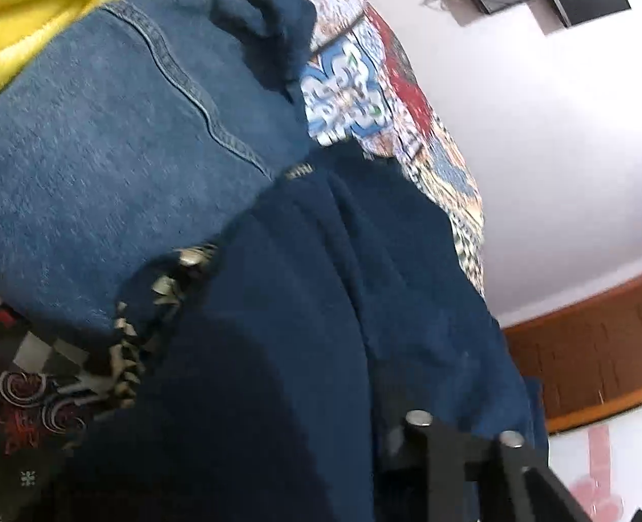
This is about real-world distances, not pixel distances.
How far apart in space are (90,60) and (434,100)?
118.7 cm

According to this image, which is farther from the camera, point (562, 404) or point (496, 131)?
point (562, 404)

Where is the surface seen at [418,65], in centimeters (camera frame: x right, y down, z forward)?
(35.4, -71.3, 92.6)

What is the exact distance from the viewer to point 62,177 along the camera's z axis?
0.282 feet

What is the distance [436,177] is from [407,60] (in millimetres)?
242

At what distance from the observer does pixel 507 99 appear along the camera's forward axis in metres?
0.921

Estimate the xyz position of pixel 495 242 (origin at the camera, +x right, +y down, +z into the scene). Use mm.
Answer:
(911, -108, 1447)

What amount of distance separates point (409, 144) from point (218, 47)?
0.958 ft

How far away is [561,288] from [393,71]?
190.0cm

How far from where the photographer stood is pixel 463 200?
1.348 feet

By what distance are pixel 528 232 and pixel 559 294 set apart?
661 millimetres

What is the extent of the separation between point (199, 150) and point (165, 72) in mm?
60

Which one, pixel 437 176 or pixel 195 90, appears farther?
pixel 437 176

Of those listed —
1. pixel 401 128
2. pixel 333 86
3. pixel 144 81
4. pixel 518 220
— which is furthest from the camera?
pixel 518 220

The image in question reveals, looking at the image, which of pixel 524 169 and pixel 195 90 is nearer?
pixel 195 90

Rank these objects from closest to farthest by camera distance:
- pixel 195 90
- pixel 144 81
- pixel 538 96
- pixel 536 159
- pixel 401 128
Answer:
pixel 144 81, pixel 195 90, pixel 401 128, pixel 538 96, pixel 536 159

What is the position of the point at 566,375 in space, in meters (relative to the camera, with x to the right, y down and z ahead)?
(1.454, 0.630, 1.306)

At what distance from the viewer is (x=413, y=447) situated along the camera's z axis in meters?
0.067

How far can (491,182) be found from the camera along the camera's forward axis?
1.211 meters

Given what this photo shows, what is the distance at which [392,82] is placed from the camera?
378mm

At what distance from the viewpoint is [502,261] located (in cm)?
152.5

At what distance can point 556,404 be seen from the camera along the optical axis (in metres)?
1.242

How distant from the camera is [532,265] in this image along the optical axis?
4.894 ft
